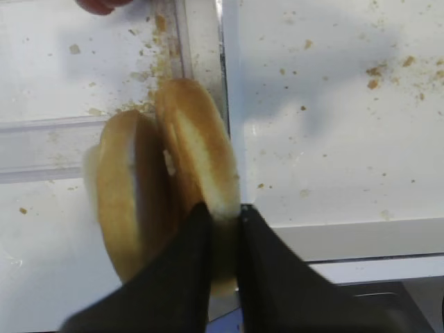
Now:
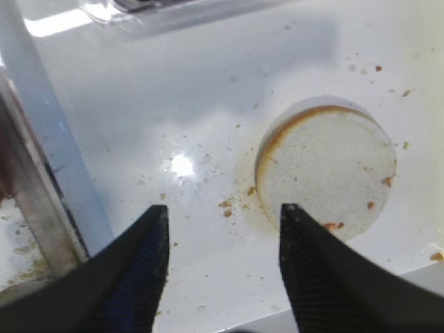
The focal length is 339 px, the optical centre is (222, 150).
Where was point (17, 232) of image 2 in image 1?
[143, 53]
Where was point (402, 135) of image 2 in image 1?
out of view
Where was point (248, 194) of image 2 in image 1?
[403, 65]
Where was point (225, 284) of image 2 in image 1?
[341, 172]
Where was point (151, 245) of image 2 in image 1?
on the gripper
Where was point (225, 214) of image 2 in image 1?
[370, 85]
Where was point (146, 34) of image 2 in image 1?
out of view
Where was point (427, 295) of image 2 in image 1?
on the gripper
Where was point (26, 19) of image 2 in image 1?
out of view
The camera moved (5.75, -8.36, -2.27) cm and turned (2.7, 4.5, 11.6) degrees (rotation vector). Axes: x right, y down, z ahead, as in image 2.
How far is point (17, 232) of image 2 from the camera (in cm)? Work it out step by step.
Match in image 1: (143, 53)
Lens distortion: small
Without the rotation = (143, 53) rotated by (-2.7, -4.5, -11.6) degrees = (99, 89)
Parallax in y = 89 - 232 = -143 px
Pixels from centre = 89 - 150 = -61 px
Depth = (focal length · move down - pixels from centre · move ahead) / parallax = (339 · (-8.36) - (-61) · (-2.27)) / (-143) = (-2834.04 - 138.47) / (-143) = -2972.51 / (-143) = 20.8 cm
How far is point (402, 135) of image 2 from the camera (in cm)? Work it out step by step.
Match in image 1: out of view, so can't triangulate
Depth by eye ≈ 22.2 cm
